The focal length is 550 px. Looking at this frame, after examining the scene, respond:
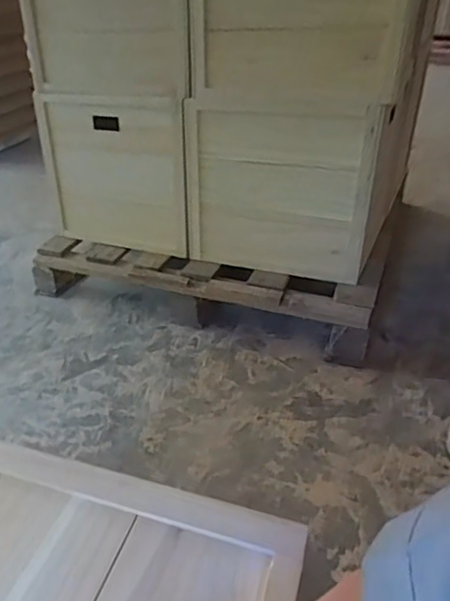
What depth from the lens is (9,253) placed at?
214.6 cm

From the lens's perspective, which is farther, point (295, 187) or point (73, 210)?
point (73, 210)

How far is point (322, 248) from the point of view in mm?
1562

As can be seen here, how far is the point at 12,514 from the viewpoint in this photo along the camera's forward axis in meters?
0.487

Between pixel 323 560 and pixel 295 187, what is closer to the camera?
pixel 323 560

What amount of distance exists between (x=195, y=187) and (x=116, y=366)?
581 millimetres

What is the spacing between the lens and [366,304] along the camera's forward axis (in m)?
1.522

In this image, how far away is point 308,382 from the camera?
1470 millimetres

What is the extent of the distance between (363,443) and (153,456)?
0.480 metres

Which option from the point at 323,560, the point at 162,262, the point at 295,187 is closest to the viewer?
the point at 323,560

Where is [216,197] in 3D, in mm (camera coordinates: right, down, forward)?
(-32, -301, 1662)

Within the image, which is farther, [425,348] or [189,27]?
[425,348]

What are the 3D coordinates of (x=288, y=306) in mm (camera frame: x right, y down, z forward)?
(167, 20, 1545)

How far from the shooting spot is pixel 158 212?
1733 mm

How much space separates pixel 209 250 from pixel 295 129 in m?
0.485

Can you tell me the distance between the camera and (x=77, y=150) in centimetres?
168.9

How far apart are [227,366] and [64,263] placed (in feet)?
2.176

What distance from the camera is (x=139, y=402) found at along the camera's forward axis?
4.472ft

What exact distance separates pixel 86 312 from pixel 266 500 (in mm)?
911

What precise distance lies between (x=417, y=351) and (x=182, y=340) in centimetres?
65.0

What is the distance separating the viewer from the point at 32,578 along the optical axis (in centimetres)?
43.1

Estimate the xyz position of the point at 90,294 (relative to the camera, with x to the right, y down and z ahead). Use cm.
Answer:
(-46.8, -2.0, 186.5)

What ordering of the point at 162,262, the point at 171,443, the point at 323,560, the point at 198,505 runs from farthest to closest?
the point at 162,262 > the point at 171,443 > the point at 323,560 > the point at 198,505
